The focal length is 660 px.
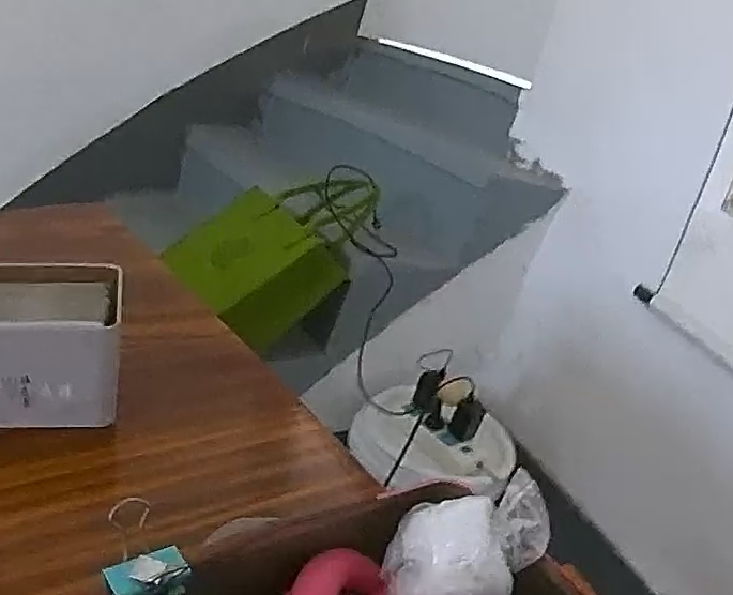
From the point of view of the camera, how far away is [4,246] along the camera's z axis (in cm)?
49.3

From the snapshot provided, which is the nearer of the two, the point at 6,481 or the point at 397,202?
the point at 6,481

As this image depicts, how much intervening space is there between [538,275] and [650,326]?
28.6 cm

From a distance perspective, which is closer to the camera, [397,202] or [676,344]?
[676,344]

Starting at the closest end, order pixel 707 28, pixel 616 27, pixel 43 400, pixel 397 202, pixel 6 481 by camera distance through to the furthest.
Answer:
1. pixel 6 481
2. pixel 43 400
3. pixel 707 28
4. pixel 616 27
5. pixel 397 202

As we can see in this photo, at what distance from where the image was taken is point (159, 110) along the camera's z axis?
67.92 inches

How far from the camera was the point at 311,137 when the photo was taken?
5.419ft

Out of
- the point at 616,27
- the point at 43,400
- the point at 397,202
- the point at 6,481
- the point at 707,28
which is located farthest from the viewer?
the point at 397,202

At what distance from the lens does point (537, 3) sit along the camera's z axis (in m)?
1.407

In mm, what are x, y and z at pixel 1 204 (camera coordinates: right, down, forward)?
(-959, -310, 1585)

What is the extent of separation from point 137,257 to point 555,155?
3.319ft

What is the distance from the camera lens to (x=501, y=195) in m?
1.229

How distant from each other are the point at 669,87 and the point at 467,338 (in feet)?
2.190

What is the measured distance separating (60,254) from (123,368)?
7.15 inches

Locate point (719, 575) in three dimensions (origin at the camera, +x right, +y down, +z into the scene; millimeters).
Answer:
(630, 441, 959)

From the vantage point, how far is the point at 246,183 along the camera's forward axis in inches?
58.76

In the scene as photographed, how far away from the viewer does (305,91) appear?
1.759 metres

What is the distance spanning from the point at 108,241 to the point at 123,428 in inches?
10.38

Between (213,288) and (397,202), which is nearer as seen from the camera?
(213,288)

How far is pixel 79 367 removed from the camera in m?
0.298

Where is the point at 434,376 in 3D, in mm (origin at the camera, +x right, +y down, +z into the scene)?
(119, 136, 1143)

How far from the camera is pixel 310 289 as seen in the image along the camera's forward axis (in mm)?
1096
